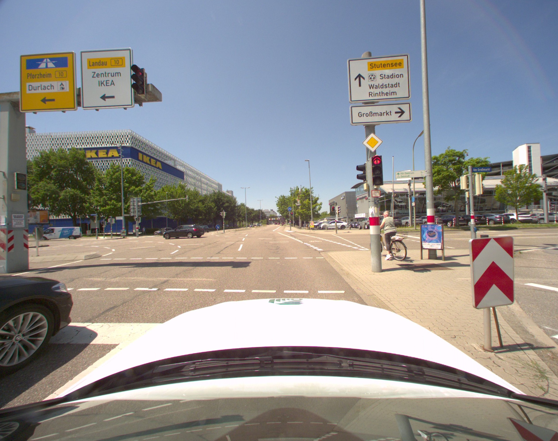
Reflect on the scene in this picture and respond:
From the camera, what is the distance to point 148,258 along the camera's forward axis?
9.01m

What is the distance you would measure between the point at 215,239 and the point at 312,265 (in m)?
13.7

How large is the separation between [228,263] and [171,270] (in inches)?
69.6

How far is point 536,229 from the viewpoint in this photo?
58.1ft

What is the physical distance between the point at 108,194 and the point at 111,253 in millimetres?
41788

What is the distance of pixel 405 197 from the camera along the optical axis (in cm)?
4208

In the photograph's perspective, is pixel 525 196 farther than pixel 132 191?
No

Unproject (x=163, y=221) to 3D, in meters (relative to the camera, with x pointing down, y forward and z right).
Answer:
(0.75, 74.29, -42.39)

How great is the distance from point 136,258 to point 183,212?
202ft

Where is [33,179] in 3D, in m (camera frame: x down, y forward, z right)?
(-8.29, 43.73, -52.15)

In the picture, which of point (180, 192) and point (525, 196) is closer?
point (525, 196)

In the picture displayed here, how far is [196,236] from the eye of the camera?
21.4 meters

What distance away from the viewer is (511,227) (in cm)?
1926

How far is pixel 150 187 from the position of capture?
48175 mm

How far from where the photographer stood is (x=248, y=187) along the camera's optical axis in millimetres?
51483

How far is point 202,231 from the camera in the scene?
2149cm

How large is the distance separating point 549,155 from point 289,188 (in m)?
98.2

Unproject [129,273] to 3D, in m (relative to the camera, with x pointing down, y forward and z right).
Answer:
(1.61, 6.26, -4.59)

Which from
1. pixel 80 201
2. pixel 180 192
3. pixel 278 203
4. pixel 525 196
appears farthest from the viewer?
pixel 278 203

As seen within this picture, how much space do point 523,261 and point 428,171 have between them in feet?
62.8

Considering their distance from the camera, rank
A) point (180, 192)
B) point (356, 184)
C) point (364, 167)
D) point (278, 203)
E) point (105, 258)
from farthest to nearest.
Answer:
point (278, 203), point (356, 184), point (180, 192), point (105, 258), point (364, 167)

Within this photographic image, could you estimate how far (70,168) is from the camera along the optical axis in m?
46.2

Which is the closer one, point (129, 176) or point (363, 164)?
point (363, 164)
